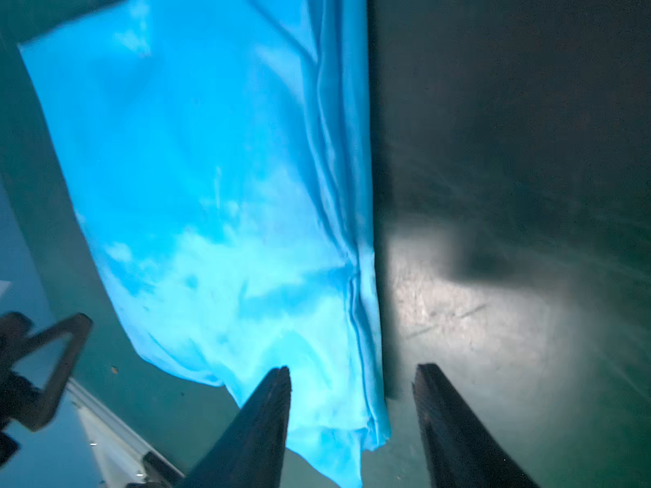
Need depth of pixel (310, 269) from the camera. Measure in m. 0.13 m
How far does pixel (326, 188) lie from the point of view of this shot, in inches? 4 in
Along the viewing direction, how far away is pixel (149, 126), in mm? 139 mm
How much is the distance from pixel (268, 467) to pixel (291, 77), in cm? 12 cm
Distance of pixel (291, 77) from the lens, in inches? 4 in
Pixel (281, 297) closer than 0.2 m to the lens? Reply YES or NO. YES
